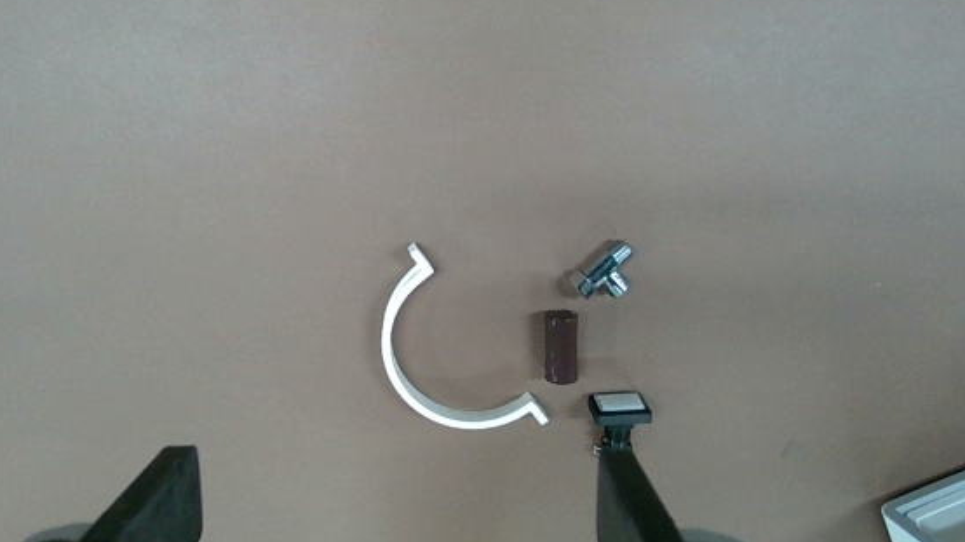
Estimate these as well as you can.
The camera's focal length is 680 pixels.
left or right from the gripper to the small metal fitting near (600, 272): right
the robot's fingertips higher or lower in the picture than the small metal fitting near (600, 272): lower
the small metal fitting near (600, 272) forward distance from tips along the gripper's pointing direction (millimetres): 423
